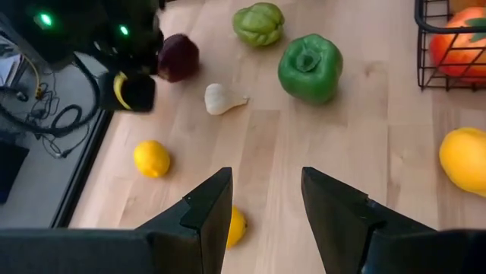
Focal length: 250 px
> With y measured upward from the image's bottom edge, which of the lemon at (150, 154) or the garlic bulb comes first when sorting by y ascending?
The lemon
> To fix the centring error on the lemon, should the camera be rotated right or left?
Left
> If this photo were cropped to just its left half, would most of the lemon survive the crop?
Yes
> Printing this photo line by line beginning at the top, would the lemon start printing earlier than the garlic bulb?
No
